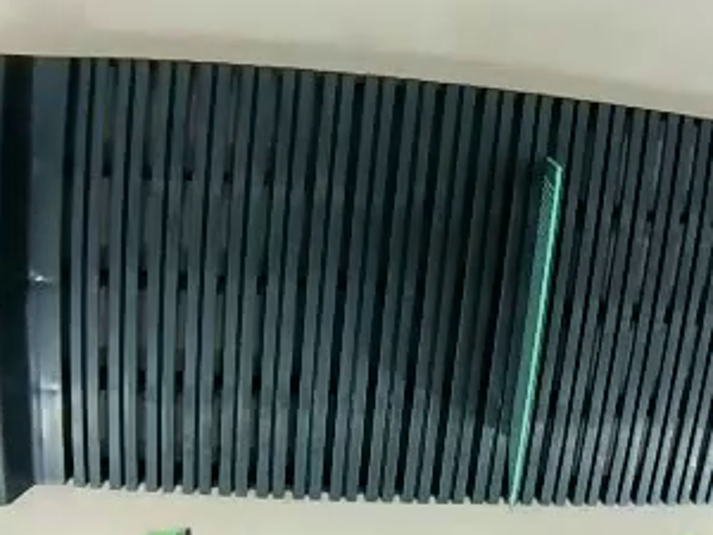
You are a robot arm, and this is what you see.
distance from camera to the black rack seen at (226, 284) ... 33.4 cm
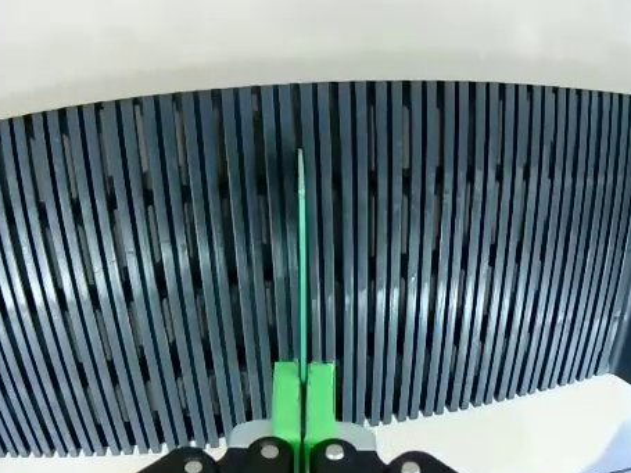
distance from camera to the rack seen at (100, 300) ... 20.7 cm
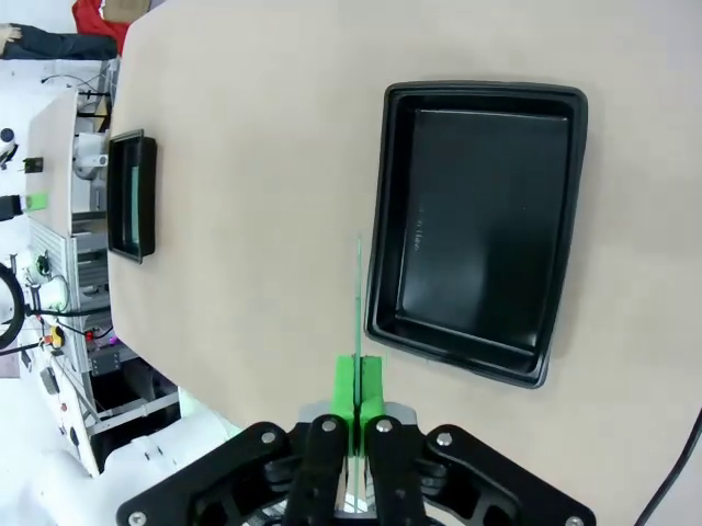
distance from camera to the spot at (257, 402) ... 43.3 cm
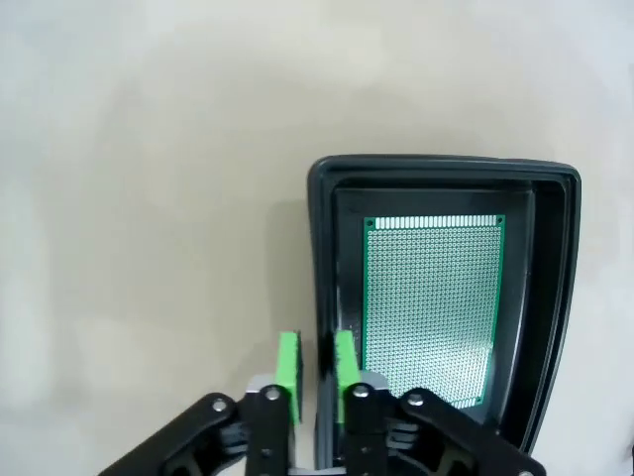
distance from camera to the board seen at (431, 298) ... 18.2 cm
